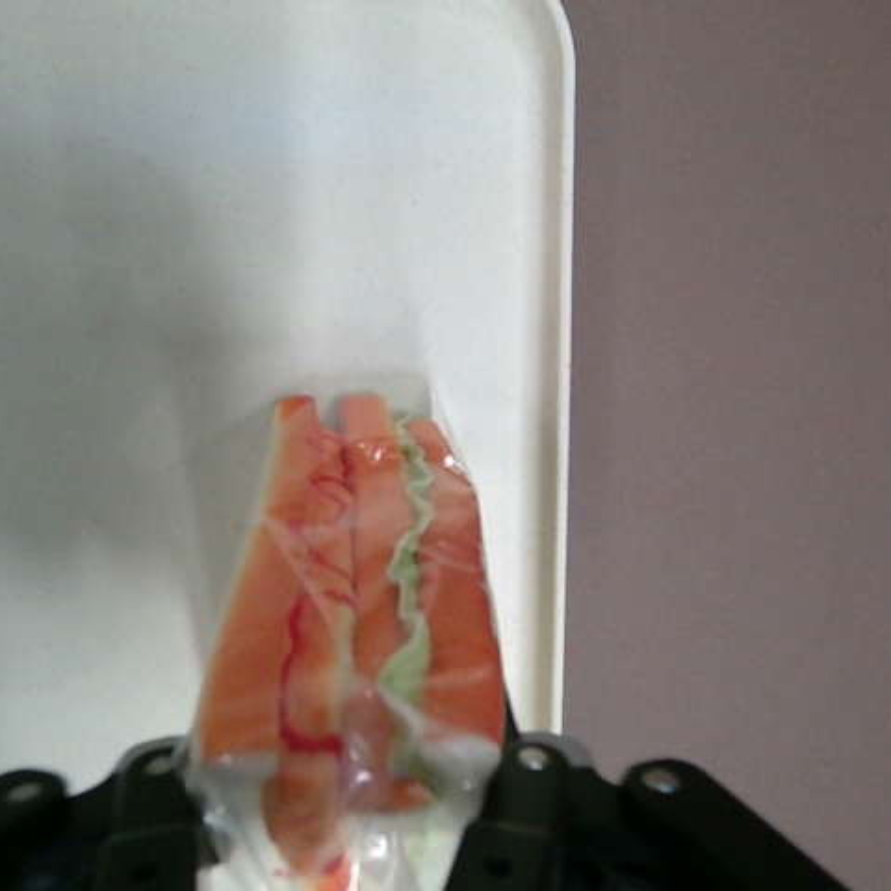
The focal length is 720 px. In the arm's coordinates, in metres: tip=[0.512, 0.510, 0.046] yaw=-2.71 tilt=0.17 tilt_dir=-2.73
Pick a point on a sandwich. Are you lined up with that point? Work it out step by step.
Sandwich: at (353, 615)
Spot straight below the gripper: (371, 692)
Error right in the image ≈ -0.005 m
Error up in the image ≈ 0.023 m
Image right, in the arm's axes = (cos(yaw), sin(yaw)) = (cos(-2.71), sin(-2.71)) = (-0.908, -0.418)
Image up, in the arm's axes = (-sin(yaw), cos(yaw)) = (0.418, -0.908)
Move = error right × image right + error up × image up = -0.005 × (-0.908, -0.418) + 0.023 × (0.418, -0.908) = (0.014, -0.019) m
Target = tip + move = (0.512, 0.510) + (0.014, -0.019) = (0.526, 0.491) m
Length of the move = √(0.014² + (-0.019)²) = 0.024 m
Lined up (within 0.02 m)? 0.024 ≥ 0.02, so no
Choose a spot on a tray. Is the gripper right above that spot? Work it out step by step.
Tray: at (38, 277)
Spot straight below the gripper: (371, 692)
Error right in the image ≈ -0.077 m
Error up in the image ≈ 0.095 m
Image right, in the arm's axes = (cos(yaw), sin(yaw)) = (cos(-2.71), sin(-2.71)) = (-0.908, -0.418)
Image up, in the arm's axes = (-sin(yaw), cos(yaw)) = (0.418, -0.908)
Move = error right × image right + error up × image up = -0.077 × (-0.908, -0.418) + 0.095 × (0.418, -0.908) = (0.110, -0.054) m
Target = tip + move = (0.512, 0.510) + (0.110, -0.054) = (0.622, 0.456) m
Length of the move = √(0.110² + (-0.054)²) = 0.123 m
Lined up (within 0.02 m)? 0.123 ≥ 0.02, so no
